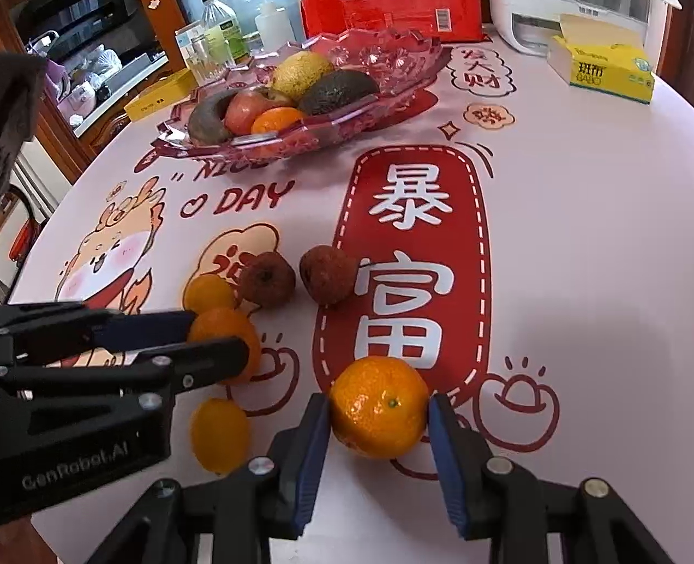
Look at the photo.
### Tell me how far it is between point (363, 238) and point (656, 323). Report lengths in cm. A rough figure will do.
19 cm

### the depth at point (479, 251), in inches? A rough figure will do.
7 in

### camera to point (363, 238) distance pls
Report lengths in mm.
210 mm

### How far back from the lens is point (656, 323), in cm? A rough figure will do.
13 cm

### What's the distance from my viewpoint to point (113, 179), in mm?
412 mm

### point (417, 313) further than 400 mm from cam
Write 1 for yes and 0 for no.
0

